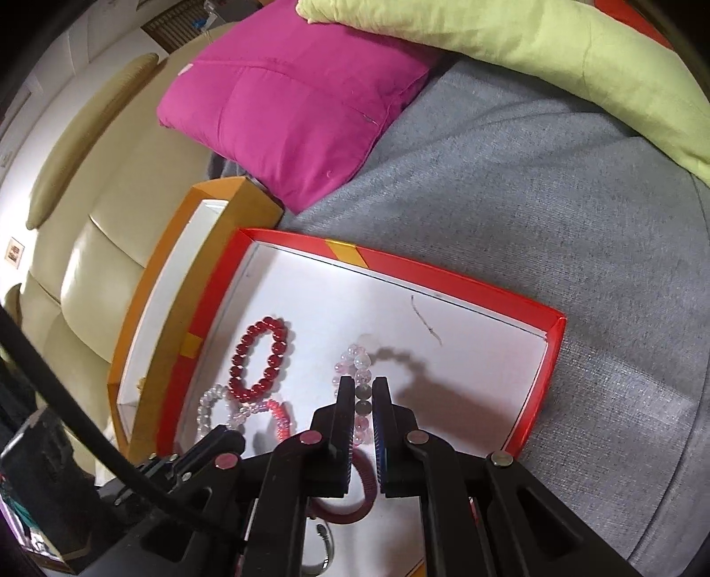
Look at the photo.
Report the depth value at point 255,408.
179 millimeters.
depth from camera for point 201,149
344 millimeters.
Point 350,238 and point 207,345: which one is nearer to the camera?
Point 350,238.
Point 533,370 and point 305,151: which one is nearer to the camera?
Point 533,370.
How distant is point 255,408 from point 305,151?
225 millimeters.
